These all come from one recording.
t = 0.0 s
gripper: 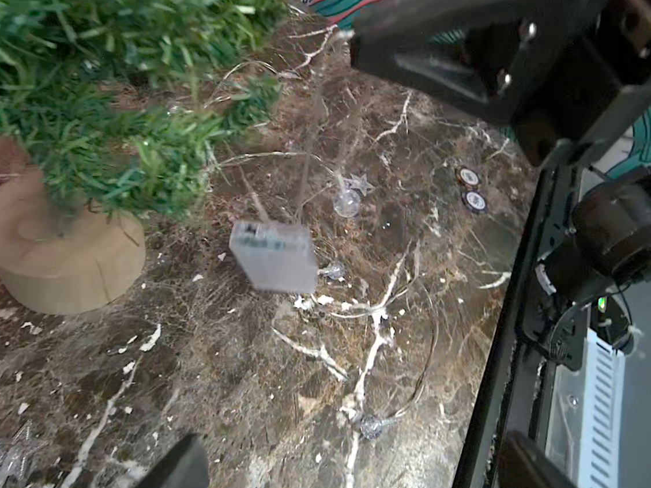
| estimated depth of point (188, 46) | 5.7 inches |
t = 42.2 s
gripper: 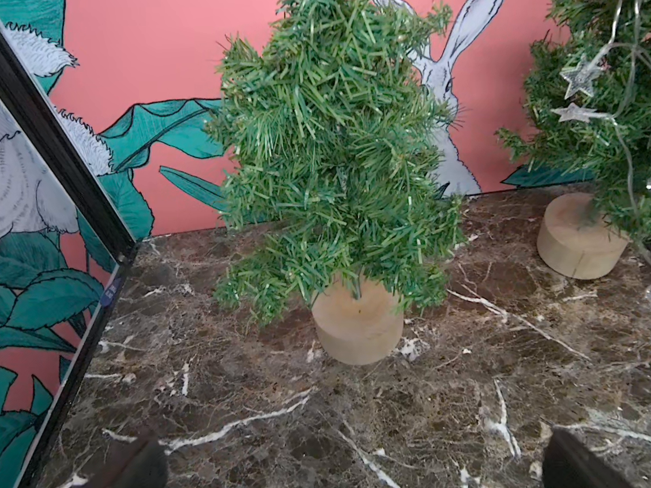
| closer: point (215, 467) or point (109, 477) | Point (109, 477) |
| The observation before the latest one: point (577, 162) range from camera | 6.3 inches |
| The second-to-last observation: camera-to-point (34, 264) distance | 10.1 inches |
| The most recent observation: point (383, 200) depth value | 10.4 inches |
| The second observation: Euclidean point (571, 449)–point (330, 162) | 7.9 inches |
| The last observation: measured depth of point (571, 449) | 3.2 inches |
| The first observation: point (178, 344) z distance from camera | 11.9 inches |
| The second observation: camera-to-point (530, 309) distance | 18.0 inches |
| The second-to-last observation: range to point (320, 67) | 22.4 inches |
